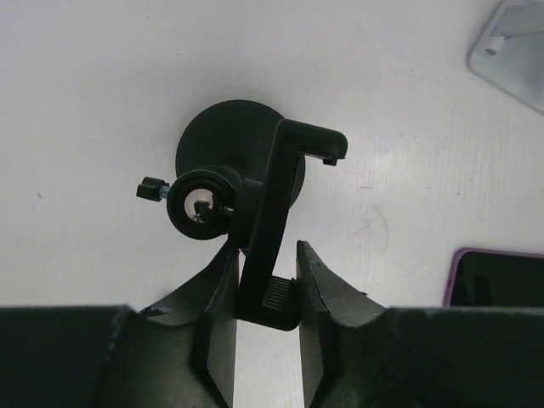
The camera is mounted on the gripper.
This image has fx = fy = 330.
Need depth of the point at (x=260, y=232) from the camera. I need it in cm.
12.3 cm.
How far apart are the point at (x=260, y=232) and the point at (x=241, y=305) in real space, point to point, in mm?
27 mm.
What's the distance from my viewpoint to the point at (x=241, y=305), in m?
0.121 m.
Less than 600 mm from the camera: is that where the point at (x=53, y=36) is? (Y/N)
Y.
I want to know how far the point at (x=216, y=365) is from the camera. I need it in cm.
7.5 cm.
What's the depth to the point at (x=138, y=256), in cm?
31.6 cm.
